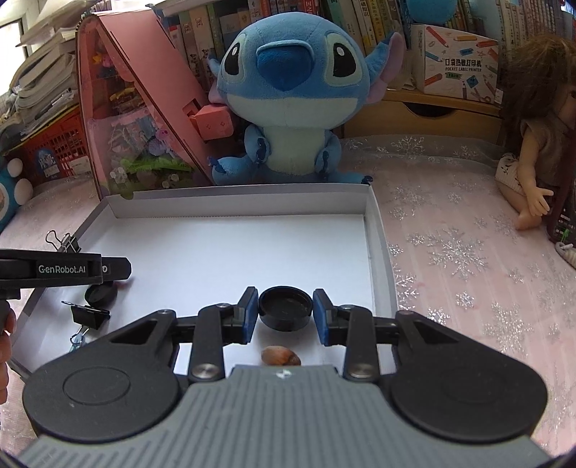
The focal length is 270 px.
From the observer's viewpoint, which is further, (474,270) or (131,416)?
(474,270)

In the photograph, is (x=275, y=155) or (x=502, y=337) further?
(x=275, y=155)

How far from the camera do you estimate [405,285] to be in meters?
0.186

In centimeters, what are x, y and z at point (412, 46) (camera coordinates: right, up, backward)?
(17.4, 25.2, -27.4)

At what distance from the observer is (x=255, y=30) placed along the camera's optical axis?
19.0 cm

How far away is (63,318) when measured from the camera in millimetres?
180

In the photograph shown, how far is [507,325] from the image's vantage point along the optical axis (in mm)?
142

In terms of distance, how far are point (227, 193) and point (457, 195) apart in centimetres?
24.9

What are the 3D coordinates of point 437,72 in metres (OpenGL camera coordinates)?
(0.195, 0.202, -0.259)

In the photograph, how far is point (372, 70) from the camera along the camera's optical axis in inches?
9.34

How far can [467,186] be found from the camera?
26.6 centimetres

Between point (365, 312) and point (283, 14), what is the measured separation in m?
0.249

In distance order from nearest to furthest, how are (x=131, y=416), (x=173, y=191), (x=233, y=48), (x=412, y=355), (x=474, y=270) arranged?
(x=131, y=416)
(x=412, y=355)
(x=474, y=270)
(x=233, y=48)
(x=173, y=191)

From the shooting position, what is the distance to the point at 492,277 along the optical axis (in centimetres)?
17.5

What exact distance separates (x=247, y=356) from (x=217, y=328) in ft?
0.313

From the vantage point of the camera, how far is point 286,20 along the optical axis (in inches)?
7.21

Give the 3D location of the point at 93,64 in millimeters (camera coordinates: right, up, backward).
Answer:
(-204, 176, -187)

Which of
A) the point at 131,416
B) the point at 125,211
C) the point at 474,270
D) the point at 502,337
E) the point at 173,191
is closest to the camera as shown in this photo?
the point at 131,416

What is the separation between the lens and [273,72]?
19.3 centimetres

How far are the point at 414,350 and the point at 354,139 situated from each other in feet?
0.981

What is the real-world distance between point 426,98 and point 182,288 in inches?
13.80

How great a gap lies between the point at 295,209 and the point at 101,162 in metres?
0.255

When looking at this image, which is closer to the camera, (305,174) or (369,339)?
(369,339)
